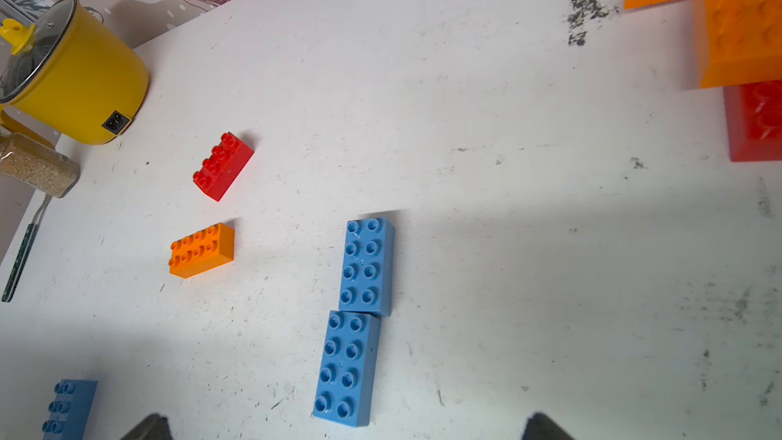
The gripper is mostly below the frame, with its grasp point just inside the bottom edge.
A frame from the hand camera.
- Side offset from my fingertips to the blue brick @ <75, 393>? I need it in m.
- Around 0.267 metres to the left.
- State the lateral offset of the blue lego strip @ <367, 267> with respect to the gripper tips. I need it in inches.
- For the blue lego strip @ <367, 267>: 0.5 inches to the right.
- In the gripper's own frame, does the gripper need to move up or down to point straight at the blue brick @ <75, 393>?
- For pointing at the blue brick @ <75, 393>, the required vertical shift in the end effector's frame is down.
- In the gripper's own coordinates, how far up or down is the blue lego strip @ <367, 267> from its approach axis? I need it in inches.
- The up/down offset of the blue lego strip @ <367, 267> from the tool axis, in the gripper's frame, is 1.7 inches down.
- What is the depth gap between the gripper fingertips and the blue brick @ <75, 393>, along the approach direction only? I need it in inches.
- Around 7.1 inches forward.
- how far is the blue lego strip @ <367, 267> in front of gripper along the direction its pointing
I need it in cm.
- About 14.5 centimetres, forward only.
